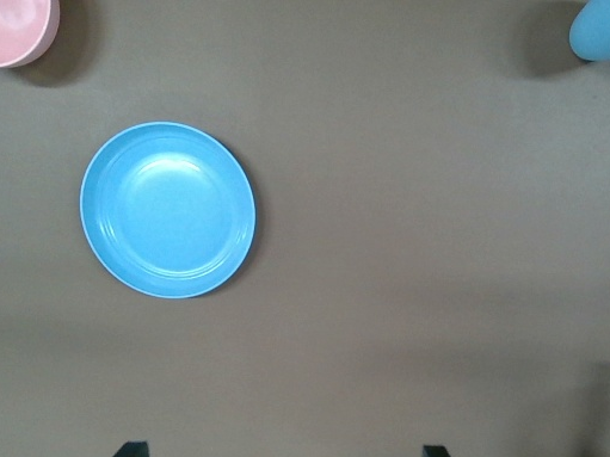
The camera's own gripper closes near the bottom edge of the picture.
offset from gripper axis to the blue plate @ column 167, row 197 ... 16 centimeters to the left, then 12 centimeters up
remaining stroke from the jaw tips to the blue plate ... 39 centimeters
